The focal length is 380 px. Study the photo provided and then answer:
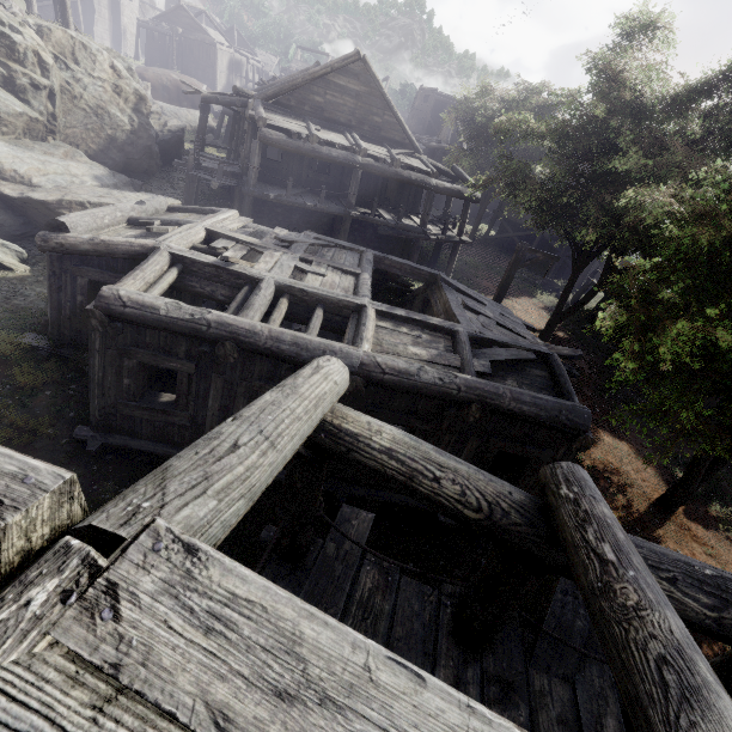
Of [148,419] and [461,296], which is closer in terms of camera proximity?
[148,419]

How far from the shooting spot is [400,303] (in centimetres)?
1739

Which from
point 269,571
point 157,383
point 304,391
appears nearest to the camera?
point 304,391

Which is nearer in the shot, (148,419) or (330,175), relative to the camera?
(148,419)

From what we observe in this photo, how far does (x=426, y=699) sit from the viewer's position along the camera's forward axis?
1.12 meters

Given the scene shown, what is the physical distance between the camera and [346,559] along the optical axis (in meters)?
4.80

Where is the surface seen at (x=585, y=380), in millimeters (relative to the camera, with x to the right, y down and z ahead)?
(9885, 662, 17241)

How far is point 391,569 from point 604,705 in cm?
260

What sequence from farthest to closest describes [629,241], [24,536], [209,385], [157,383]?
[629,241], [157,383], [209,385], [24,536]

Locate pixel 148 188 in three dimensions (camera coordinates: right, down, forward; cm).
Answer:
(-1171, -961, 2067)

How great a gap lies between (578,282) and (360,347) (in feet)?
91.8

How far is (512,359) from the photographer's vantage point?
820cm

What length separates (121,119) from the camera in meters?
19.0

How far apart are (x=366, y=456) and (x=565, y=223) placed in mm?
18334

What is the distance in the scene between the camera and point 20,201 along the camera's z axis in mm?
12072

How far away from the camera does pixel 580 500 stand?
273 centimetres

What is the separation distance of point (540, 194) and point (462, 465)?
1897 cm

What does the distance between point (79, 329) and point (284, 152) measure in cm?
1352

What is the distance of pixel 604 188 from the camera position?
14641 mm

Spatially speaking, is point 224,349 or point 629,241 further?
point 629,241

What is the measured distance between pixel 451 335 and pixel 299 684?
8.00 m

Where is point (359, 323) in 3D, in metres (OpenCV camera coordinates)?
(-0.13, -0.89, 8.00)

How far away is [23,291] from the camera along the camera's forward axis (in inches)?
423
